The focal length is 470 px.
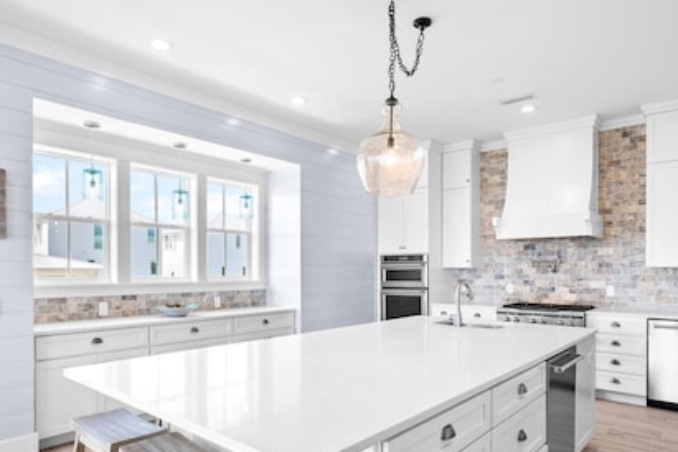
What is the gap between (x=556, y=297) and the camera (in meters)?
5.16

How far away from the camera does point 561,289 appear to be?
5.15m

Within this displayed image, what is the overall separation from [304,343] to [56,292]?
7.90 ft

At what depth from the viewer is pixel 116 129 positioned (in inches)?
156

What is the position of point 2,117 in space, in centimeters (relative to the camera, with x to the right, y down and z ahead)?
(-213, -67, 310)

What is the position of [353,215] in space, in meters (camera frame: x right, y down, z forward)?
(0.18, -0.11, 5.85)

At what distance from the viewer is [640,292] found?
467 cm

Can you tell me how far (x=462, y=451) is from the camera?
1.60m

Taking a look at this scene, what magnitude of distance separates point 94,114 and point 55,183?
779 millimetres

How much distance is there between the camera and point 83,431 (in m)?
1.80

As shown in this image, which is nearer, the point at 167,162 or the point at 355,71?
the point at 355,71

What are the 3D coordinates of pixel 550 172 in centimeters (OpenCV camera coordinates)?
(224, -54, 507)

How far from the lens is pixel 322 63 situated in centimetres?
368

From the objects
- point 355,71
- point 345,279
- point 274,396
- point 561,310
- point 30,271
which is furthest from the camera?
point 345,279

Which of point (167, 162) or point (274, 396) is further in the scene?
point (167, 162)

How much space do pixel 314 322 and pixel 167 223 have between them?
1852 millimetres

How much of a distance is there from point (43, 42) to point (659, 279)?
5538mm

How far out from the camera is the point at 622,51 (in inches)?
136

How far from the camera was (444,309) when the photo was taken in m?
5.56

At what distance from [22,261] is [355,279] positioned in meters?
3.58

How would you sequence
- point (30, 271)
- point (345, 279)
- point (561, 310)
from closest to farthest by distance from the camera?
point (30, 271) < point (561, 310) < point (345, 279)

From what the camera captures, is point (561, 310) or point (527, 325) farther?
point (561, 310)

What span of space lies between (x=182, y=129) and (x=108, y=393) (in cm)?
302
